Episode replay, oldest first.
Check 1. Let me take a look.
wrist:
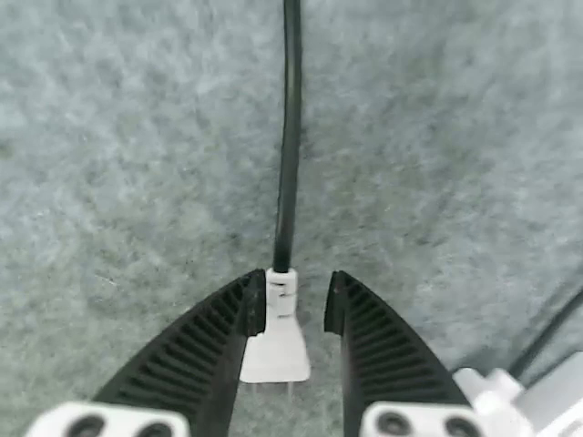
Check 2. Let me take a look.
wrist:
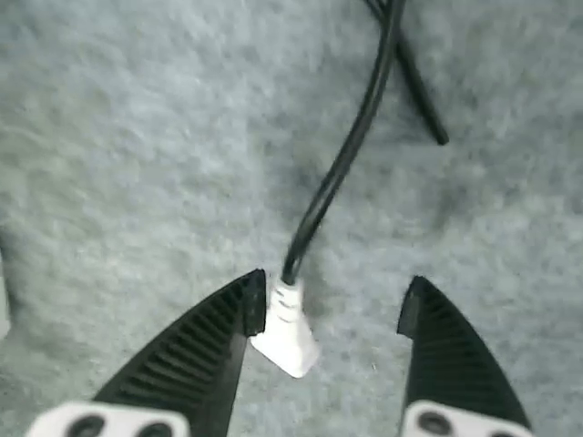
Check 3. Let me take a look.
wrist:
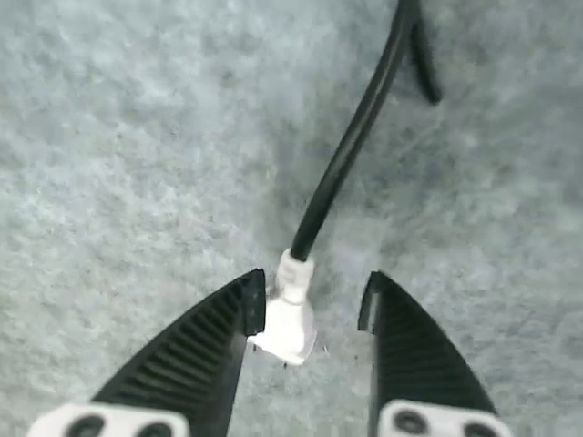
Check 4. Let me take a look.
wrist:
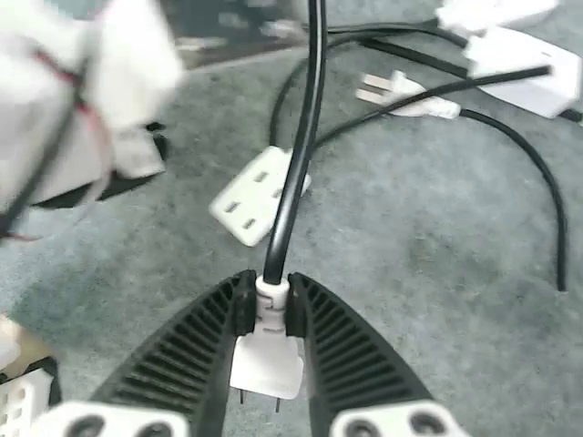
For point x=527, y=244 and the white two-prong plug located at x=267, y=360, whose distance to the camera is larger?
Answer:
Point x=527, y=244.
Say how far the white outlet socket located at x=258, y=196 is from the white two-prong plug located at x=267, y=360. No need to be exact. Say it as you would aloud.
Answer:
Ninety-four millimetres.
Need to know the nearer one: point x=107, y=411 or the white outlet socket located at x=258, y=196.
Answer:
Point x=107, y=411.
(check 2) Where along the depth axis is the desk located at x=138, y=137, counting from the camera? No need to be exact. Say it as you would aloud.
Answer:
One hundred twenty-four millimetres.
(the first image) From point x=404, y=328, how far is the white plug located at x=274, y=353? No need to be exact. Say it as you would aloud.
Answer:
Fifty-six millimetres.
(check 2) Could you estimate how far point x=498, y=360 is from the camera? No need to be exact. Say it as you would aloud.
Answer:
One hundred sixty-five millimetres.
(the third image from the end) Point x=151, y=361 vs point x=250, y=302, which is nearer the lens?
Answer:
Point x=151, y=361.
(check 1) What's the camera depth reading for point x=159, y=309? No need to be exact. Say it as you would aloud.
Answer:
One hundred forty millimetres.
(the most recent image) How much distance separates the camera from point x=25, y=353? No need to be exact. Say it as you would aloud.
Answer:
Two hundred thirty millimetres.
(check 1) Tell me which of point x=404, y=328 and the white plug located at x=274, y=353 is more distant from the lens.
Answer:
The white plug located at x=274, y=353.
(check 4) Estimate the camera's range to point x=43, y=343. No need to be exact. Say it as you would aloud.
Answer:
Two hundred thirty millimetres.
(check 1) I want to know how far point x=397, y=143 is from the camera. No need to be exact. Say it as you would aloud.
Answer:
One hundred forty-three millimetres.
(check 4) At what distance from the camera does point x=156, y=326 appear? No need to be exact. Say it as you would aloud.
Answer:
Two hundred twenty-nine millimetres.
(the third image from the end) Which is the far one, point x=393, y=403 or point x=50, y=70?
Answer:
Point x=393, y=403.
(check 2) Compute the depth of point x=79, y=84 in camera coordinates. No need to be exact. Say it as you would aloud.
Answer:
One hundred seventeen millimetres.
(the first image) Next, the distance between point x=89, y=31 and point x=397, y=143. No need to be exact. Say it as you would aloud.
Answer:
One hundred two millimetres.
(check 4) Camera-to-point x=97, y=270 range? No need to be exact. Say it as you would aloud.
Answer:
Two hundred thirty-one millimetres.
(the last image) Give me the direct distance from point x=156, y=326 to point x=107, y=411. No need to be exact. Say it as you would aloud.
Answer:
One hundred sixty-five millimetres.
